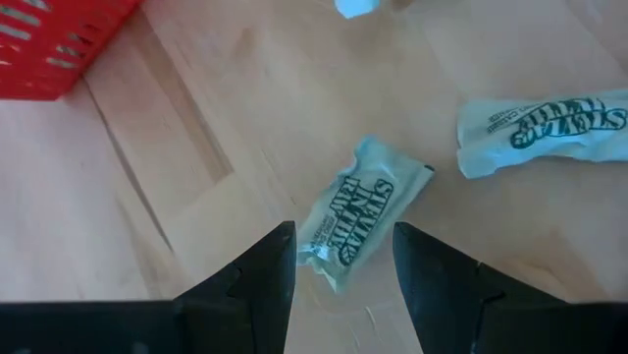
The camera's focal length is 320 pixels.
### Given a maximum jaw aperture of 1 centimetre, is the packet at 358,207 narrow enough to be grasped between the jaws? Reply YES or NO.
NO

### Moving the red basket at 57,32 toward the packet: is that a move to the left or to the right in this view?
right

### To bring the red basket at 57,32 over to the packet, does the robot need to move it down or up in the image?
down

